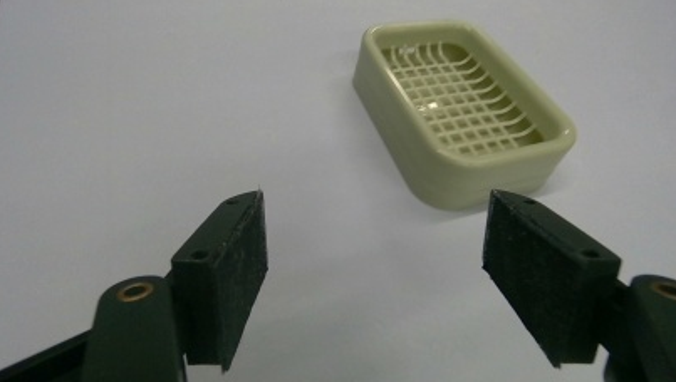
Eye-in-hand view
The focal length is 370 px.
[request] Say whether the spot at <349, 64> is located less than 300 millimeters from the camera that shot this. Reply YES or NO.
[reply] YES
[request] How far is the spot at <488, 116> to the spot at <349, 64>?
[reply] around 102 millimeters
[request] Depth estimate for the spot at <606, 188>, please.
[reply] around 203 millimeters
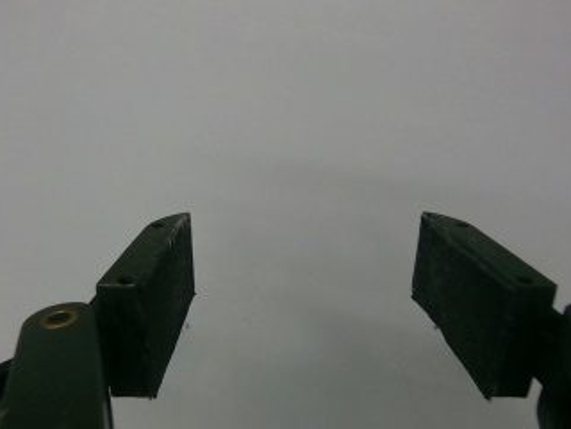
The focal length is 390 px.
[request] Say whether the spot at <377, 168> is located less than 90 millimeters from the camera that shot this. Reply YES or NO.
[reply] NO
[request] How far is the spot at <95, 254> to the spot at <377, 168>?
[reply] around 123 millimeters
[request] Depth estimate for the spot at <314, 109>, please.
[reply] around 199 millimeters
